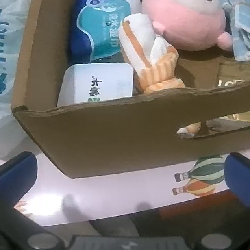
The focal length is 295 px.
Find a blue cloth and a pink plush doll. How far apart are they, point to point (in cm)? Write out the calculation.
Blue cloth: at (247, 15), depth ≈ 29.6 cm
Pink plush doll: at (184, 15), depth ≈ 28.2 cm
Difference in the image plane ≈ 7.4 cm
Depth difference = 29.6 - 28.2 = 1.4 cm
Straight-line distance = √(difference in the image plane² + depth difference²) = √(7.4² + 1.4²) = 7.5 cm
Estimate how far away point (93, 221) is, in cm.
24.4
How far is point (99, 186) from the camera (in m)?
0.263
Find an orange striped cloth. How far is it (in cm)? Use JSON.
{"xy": [152, 58], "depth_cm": 25.9}
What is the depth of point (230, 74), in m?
0.274
